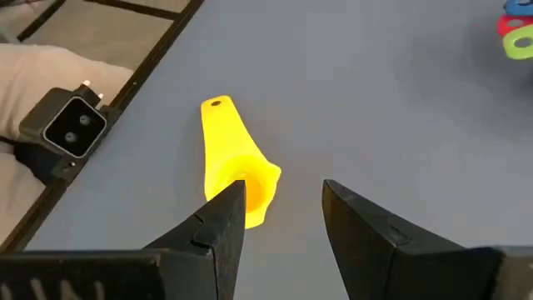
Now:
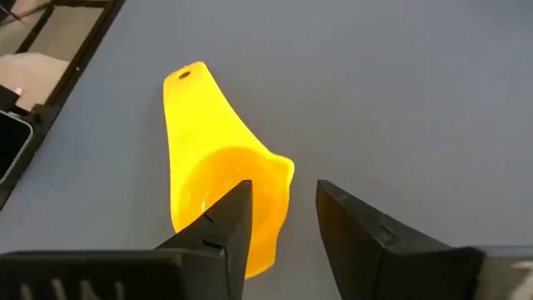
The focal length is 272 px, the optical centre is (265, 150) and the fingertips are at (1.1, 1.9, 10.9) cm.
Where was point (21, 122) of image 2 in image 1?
[98, 118]
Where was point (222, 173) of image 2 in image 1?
[236, 171]
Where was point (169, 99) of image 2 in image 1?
[205, 118]
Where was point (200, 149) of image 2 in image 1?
[224, 154]
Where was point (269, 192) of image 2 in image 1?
[263, 186]
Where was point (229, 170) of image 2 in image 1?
[240, 169]
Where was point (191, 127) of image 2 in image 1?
[220, 139]
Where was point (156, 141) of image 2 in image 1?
[192, 145]
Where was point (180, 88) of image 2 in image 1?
[212, 112]
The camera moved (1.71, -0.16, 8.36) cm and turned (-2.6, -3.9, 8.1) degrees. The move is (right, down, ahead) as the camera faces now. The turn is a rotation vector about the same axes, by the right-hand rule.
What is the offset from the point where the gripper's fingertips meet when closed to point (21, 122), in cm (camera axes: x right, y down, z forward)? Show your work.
Match in image 1: (98, 118)
Lens distortion: small
Without the rotation = (98, 118) rotated by (2.6, 3.9, -8.1) degrees = (118, 129)
Disparity in x = 118 − 21 = 97 px
Pixels from centre = 118 − 265 = -147 px
Depth = (focal length × move right − pixels from centre × move ahead) ÷ disparity = (272 × 1.71 − (-147) × 8.36) ÷ 97 = (465.12 − (-1228.92)) ÷ 97 = 1694.04 ÷ 97 = 17.5 cm
Right of the camera ≈ -16.0 cm
Down from the camera ≈ -1.9 cm
Offset = (right, down, depth) − fingertips = (-16.0, -1.9, 17.5) − (1.1, 1.9, 10.9) = (-17.1, -3.8, 6.6) cm
Between the fingers? no
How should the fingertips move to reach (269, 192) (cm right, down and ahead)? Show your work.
Match in image 1: (263, 186)
Lens distortion: small
Without the rotation = (263, 186) rotated by (2.6, 3.9, -8.1) degrees = (286, 172)
Disparity in y = 172 − 192 = -20 px
Pixels from centre = 172 − 150 = 22 px
Depth = (focal length × move down − pixels from centre × move ahead) ÷ disparity = (272 × (-0.16) − 22 × 8.36) ÷ (-20) = (-43.52 − 183.92) ÷ (-20) = -227.44 ÷ (-20) = 11.4 cm
Right of the camera = (x − centre x) × depth ÷ focal length = (269 − 265) × 11.4 ÷ 272 = 0.2 cm
Down from the camera = (y − centre y) × depth ÷ focal length = (192 − 150) × 11.4 ÷ 272 = 1.8 cm
Offset = (right, down, depth) − fingertips = (0.2, 1.8, 11.4) − (1.1, 1.9, 10.9) = (-0.9, -0.1, 0.5) cm
Between the fingers? yes
